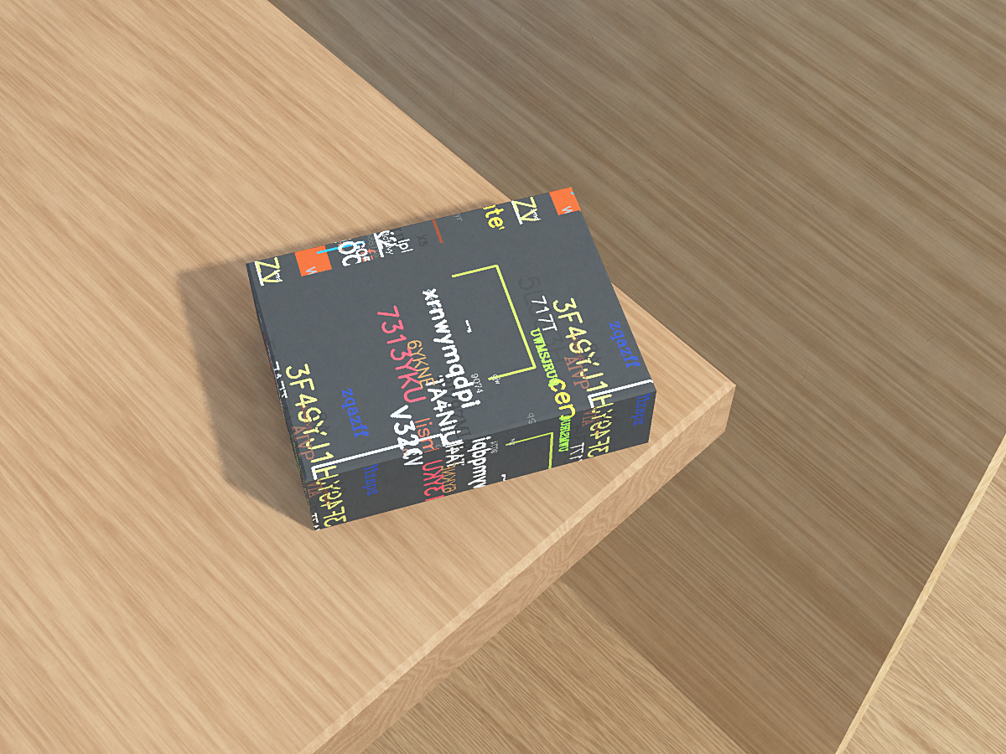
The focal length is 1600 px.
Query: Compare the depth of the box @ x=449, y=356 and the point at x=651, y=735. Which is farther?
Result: the point at x=651, y=735
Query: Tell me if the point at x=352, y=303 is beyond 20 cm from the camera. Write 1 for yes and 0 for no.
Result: 1
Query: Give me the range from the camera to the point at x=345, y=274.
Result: 44.1 cm
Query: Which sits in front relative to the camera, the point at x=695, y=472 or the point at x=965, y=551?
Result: the point at x=695, y=472
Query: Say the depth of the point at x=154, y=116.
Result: 50.9 cm
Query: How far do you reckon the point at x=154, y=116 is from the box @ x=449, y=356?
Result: 14.9 cm
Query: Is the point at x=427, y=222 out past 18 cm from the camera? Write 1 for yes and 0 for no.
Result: 1
